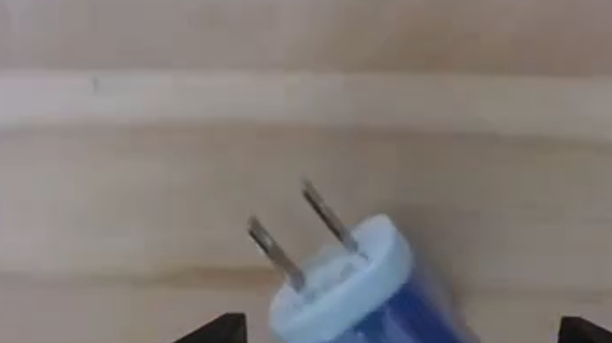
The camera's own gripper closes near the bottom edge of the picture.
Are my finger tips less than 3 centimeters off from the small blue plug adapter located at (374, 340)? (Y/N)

Y

